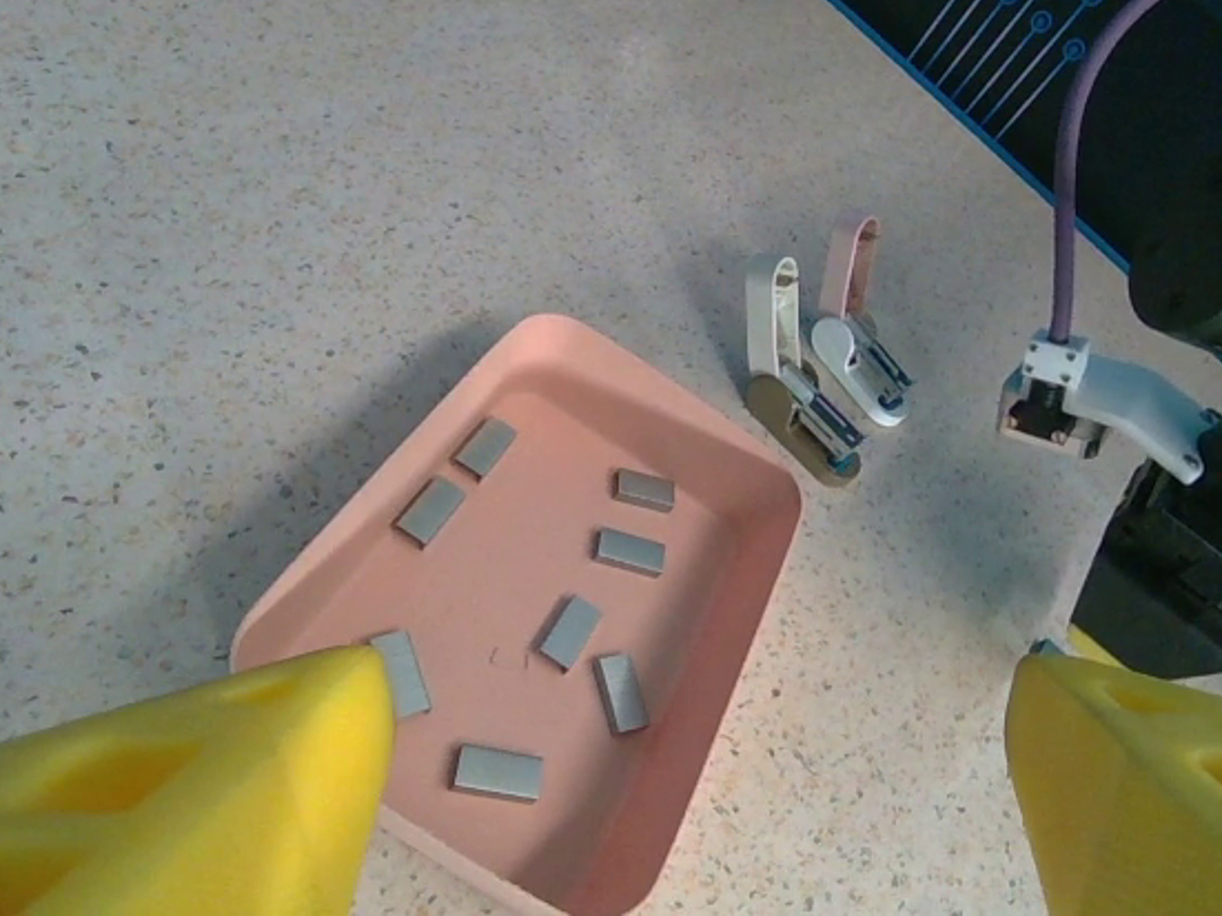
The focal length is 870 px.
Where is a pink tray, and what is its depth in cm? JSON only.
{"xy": [584, 850], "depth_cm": 26.4}
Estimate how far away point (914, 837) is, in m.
0.318
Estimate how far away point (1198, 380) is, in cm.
64.7
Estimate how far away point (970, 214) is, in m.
0.645
